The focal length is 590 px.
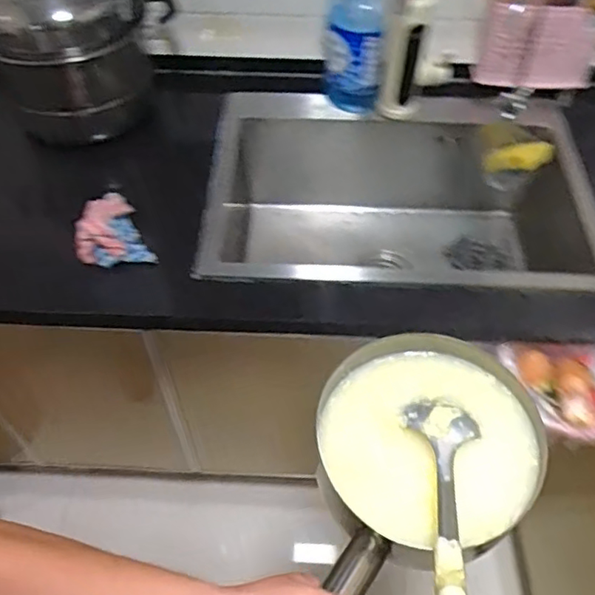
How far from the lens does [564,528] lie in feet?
4.539

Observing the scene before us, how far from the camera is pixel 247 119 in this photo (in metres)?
1.019

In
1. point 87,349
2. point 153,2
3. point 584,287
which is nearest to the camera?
point 584,287

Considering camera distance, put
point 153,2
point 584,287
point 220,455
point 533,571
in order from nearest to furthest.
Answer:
point 584,287, point 153,2, point 220,455, point 533,571

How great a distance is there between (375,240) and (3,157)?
77.3 centimetres

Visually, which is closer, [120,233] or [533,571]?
[120,233]

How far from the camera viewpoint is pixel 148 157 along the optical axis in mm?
1015

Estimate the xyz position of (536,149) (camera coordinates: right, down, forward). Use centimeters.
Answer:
(38.0, -23.5, 94.1)

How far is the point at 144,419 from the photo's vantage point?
1179 millimetres

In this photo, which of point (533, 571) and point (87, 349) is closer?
point (87, 349)

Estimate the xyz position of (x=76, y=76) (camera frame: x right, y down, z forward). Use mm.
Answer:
(-326, -325, 870)

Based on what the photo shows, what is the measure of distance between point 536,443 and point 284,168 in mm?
723

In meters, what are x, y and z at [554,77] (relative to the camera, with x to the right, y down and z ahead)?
(0.420, -0.358, 0.967)

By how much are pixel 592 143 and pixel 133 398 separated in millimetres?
978

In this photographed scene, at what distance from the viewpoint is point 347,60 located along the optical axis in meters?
0.926

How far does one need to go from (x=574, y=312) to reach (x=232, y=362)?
63.6cm

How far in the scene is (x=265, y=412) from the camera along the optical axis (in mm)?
1156

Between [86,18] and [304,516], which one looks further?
[304,516]

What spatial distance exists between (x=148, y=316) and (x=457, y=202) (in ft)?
2.094

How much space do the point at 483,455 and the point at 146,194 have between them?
2.608 feet

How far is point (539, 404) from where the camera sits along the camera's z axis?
0.757m

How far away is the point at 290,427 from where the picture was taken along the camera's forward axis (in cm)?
116.4

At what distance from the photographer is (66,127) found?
37.19 inches
